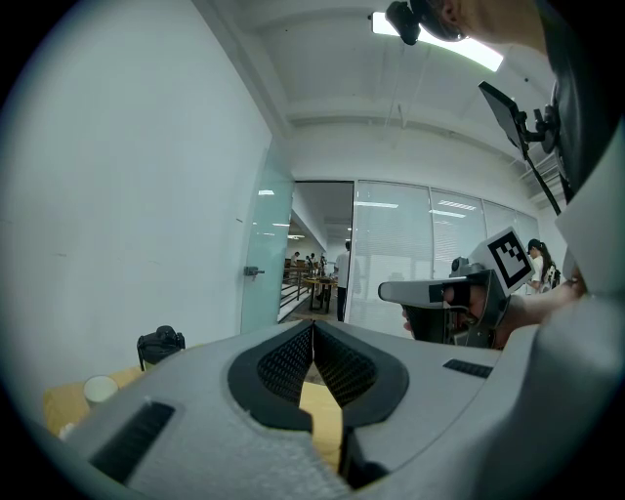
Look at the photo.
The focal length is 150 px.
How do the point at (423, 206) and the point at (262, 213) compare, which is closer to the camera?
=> the point at (262, 213)
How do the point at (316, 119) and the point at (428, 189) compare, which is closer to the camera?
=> the point at (428, 189)
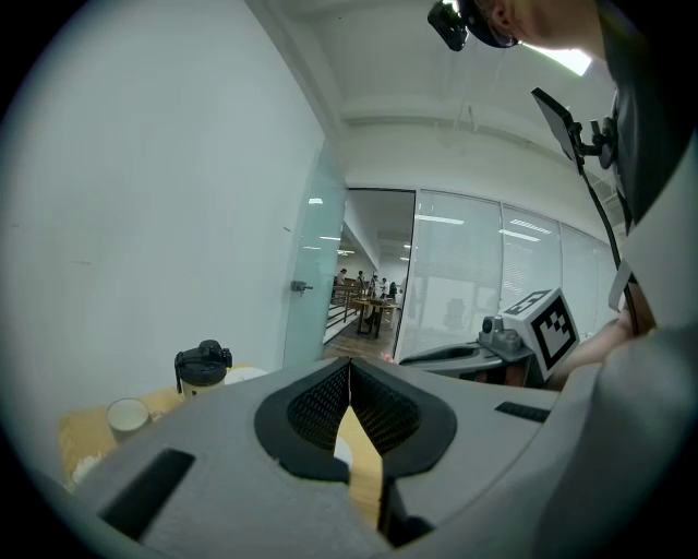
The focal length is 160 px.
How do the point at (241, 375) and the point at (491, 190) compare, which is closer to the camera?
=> the point at (241, 375)
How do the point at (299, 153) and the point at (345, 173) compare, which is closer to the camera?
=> the point at (299, 153)
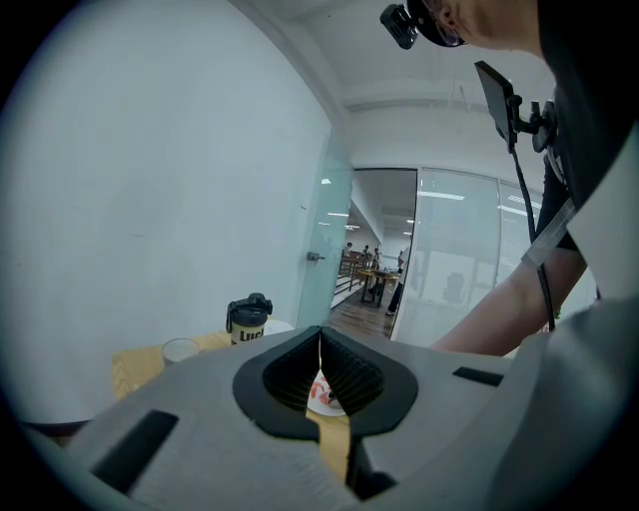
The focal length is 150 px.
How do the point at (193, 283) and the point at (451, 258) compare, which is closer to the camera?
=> the point at (193, 283)
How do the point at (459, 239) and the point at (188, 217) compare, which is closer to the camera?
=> the point at (188, 217)
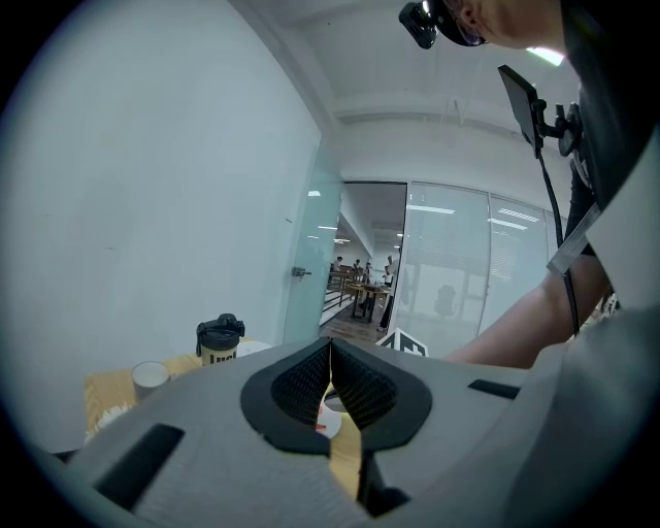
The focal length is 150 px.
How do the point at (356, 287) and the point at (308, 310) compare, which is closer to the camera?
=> the point at (308, 310)
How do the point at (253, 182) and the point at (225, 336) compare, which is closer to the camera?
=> the point at (225, 336)
